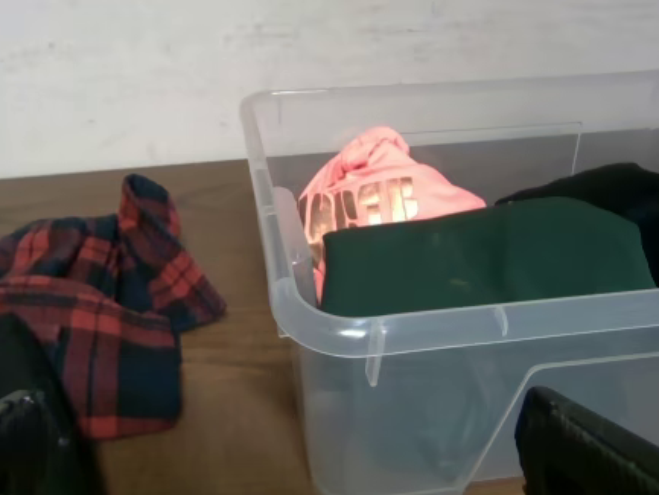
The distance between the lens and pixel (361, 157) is 385 millimeters.
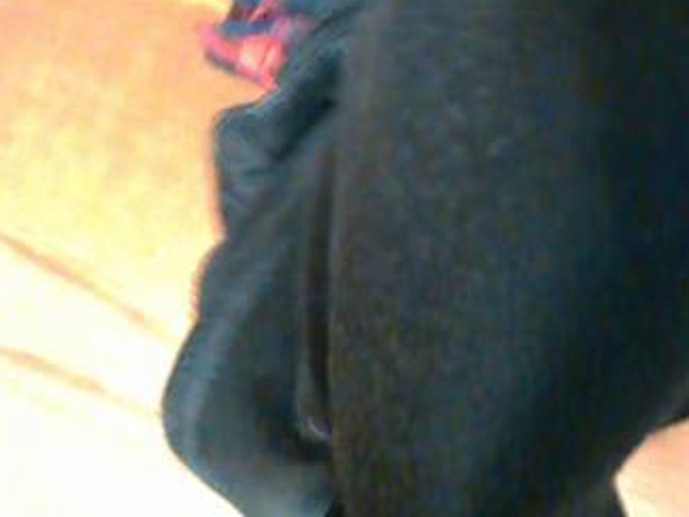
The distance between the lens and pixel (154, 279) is 445 millimeters.
